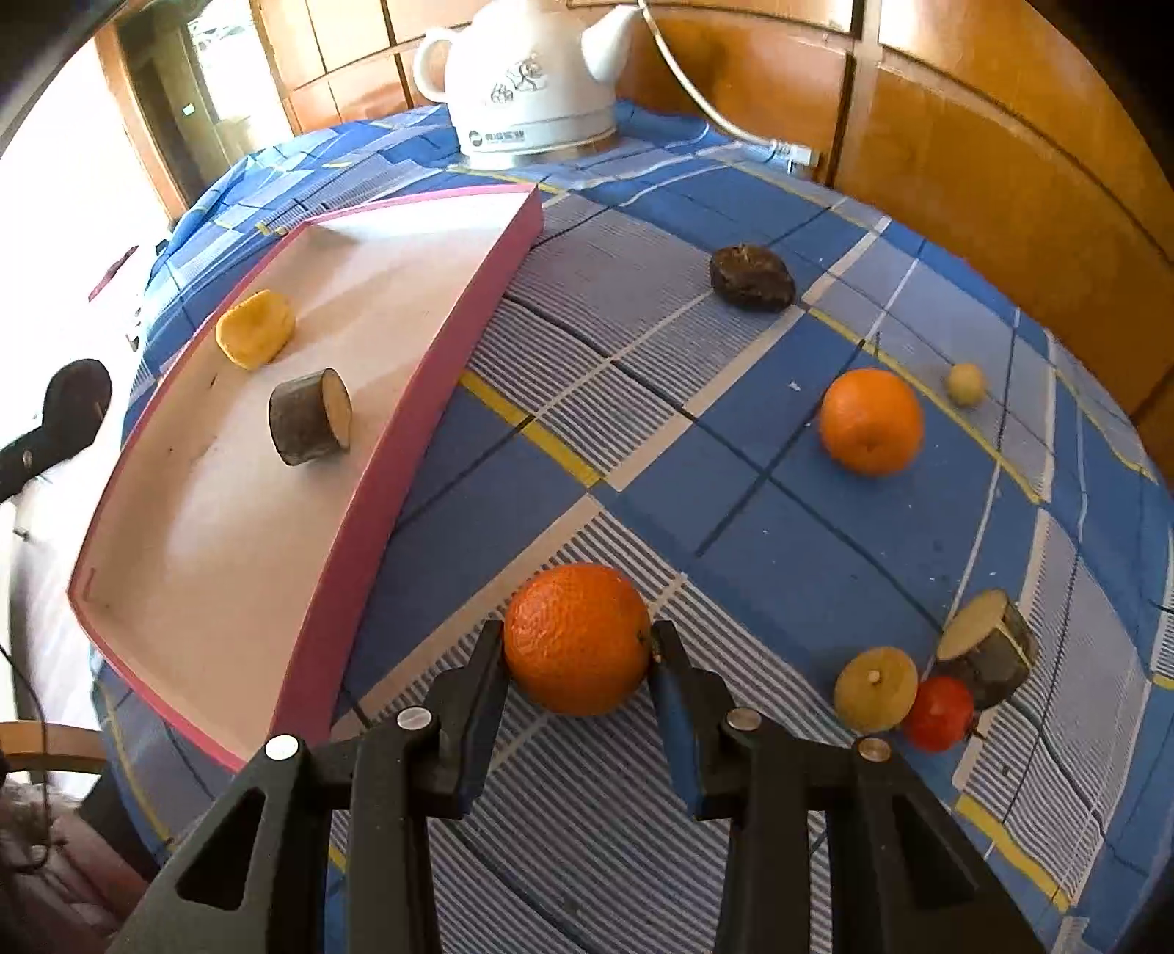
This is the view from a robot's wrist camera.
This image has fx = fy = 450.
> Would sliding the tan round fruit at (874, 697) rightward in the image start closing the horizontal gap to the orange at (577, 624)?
No
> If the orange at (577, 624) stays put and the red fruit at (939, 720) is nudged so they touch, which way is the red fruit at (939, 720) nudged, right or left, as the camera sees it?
Left
